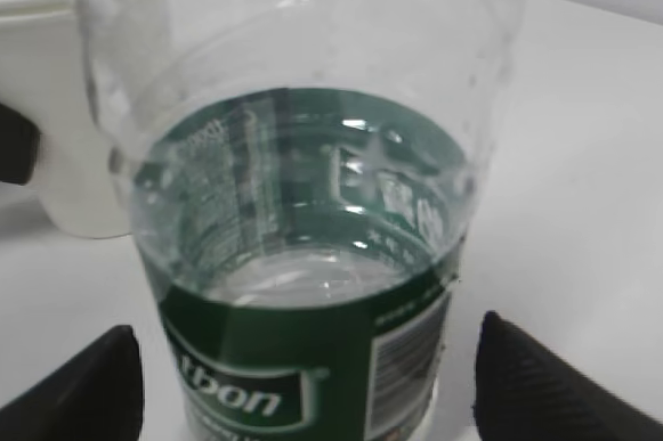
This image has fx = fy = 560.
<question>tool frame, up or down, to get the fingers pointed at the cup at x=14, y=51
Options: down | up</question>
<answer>up</answer>
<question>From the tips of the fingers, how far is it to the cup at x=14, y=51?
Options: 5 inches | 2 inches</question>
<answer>5 inches</answer>
